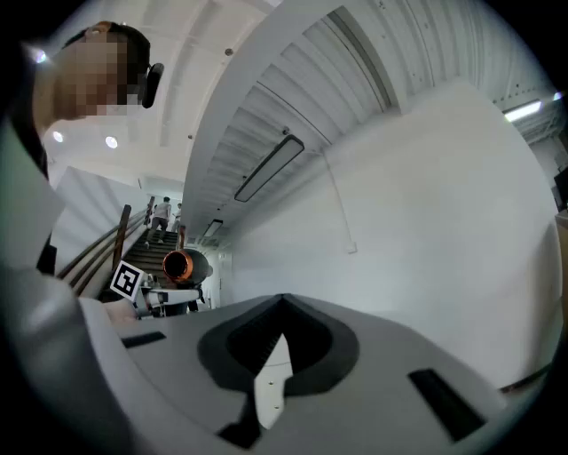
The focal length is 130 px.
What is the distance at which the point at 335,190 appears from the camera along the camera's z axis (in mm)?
1353

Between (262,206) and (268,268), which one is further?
(262,206)

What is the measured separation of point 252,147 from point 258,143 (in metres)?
0.10

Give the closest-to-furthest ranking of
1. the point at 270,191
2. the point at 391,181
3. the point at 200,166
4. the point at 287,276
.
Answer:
1. the point at 391,181
2. the point at 200,166
3. the point at 287,276
4. the point at 270,191

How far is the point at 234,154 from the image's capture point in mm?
1488

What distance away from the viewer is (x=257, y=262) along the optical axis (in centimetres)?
225.4

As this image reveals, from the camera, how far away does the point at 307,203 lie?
1617mm

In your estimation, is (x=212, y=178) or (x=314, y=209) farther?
(x=212, y=178)

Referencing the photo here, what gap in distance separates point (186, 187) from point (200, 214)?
4.396ft

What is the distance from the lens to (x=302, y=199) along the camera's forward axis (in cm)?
169.8

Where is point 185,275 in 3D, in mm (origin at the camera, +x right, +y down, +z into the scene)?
(-199, 95, 220)

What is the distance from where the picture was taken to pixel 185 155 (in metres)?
3.49

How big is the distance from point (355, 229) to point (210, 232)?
299.9 cm

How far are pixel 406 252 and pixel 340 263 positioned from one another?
57.7cm

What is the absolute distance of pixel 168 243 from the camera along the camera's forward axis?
2509 millimetres

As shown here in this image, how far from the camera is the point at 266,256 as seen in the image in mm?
2085

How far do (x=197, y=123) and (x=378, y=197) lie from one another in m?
4.52

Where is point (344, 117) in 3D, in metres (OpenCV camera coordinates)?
(0.639, -1.181, 1.141)

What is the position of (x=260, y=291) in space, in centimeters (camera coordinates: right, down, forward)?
(-41.9, 108.1, 208.5)

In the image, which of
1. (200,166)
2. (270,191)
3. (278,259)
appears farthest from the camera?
(270,191)

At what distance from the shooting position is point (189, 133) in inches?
116.00

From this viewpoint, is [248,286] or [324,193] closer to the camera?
[324,193]

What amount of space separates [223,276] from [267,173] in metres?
3.25
